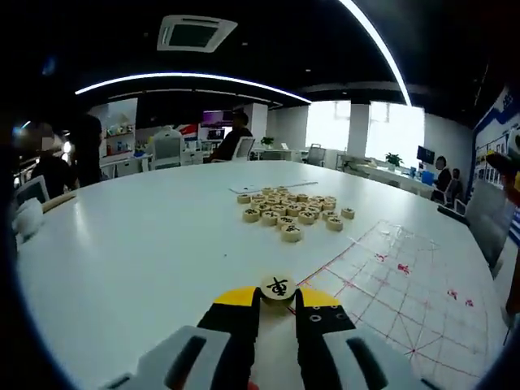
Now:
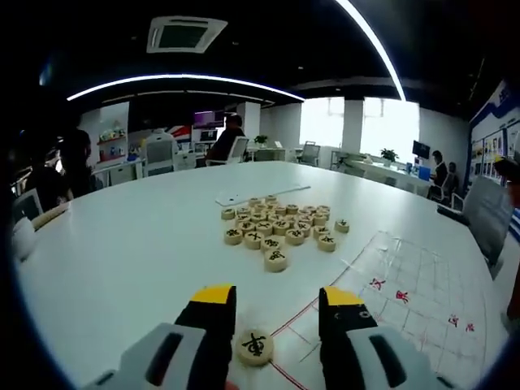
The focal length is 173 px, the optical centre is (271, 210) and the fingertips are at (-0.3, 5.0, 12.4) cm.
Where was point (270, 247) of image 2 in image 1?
[286, 223]
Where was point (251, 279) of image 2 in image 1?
[269, 247]
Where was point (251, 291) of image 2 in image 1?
[270, 256]
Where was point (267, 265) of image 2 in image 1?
[284, 236]
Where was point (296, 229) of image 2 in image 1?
[308, 211]
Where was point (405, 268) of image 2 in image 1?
[406, 249]
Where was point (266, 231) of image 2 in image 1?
[281, 212]
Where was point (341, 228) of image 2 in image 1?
[347, 214]
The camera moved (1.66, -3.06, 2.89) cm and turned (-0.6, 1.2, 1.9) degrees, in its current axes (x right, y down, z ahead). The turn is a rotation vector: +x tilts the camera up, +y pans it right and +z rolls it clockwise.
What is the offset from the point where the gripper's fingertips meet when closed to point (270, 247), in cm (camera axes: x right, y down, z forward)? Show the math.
Same point in image 1: (286, 223)
Lens distortion: small
Without the rotation = (286, 223) rotated by (0.6, -1.2, -1.9) degrees = (283, 221)
Parallax in y = 221 - 247 = -26 px
Pixels from centre = 221 - 210 = 11 px
Depth = (focal length · move down - pixels from centre · move ahead) / parallax = (173 · (-3.06) - 11 · 2.89) / (-26) = (-529.38 - 31.79) / (-26) = -561.17 / (-26) = 21.6 cm
Right of the camera ≈ -0.1 cm
Down from the camera ≈ 4.8 cm
Offset = (right, down, depth) - fingertips = (-0.1, 4.8, 21.6) - (-0.3, 5.0, 12.4) = (0.2, -0.2, 9.2) cm
Would the fingertips close on that exact spot? no
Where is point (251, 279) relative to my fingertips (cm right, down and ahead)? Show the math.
Same point in image 1: (269, 247)
Lens distortion: too large to triangulate
Depth ≈ 17.0 cm
Right of the camera ≈ -2.1 cm
Down from the camera ≈ 7.2 cm
Offset = (right, down, depth) - fingertips = (-2.1, 7.2, 17.0) - (-0.3, 5.0, 12.4) = (-1.8, 2.2, 4.6) cm
Would the fingertips close on that exact spot? no
